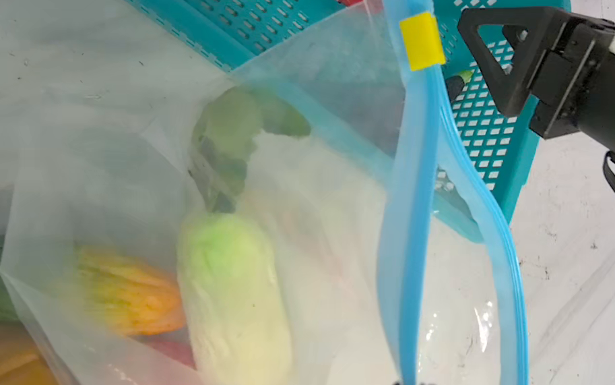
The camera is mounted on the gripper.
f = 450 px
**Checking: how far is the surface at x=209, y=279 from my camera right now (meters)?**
That's 0.254 meters.

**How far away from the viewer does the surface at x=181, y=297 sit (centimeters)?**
26.7 centimeters, roughly.

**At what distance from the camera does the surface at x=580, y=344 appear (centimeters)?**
48.2 centimeters.

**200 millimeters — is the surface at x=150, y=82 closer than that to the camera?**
no

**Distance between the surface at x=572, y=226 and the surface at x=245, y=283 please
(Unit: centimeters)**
Best guess: 42.0 centimeters.

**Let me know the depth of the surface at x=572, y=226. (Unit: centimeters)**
That's 49.5 centimeters.

